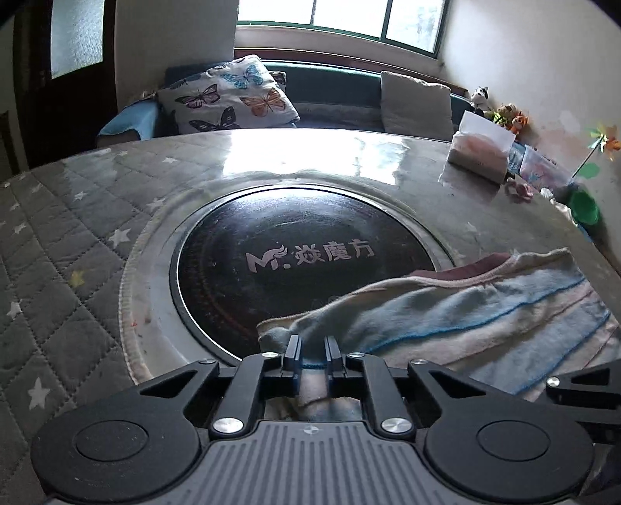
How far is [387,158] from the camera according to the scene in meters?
0.437

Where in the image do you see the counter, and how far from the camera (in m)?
(78, 253), 0.206 m

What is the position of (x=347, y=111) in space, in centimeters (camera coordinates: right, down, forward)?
(22.4, -106.9, 169.8)

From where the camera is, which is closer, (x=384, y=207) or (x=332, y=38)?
(x=384, y=207)

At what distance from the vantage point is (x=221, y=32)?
1.241 metres

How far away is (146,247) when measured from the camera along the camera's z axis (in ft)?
0.727

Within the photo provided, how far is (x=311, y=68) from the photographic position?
1468 mm

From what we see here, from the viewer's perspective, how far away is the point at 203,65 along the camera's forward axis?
4.311 ft

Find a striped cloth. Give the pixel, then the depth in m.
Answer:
[466, 311], 0.199 m

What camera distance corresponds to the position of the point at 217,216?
0.871ft

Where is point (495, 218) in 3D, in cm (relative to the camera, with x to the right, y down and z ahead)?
(26.2, -7.7, 35.3)

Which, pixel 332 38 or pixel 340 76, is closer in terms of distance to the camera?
pixel 340 76

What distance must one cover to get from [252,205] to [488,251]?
0.873 feet

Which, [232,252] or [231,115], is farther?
[231,115]

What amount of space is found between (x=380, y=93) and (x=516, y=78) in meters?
1.251

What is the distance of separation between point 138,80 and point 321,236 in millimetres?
1864

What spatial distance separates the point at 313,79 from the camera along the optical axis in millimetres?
1509

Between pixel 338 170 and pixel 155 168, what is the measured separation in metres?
0.250

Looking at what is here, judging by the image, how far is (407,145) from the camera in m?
0.514
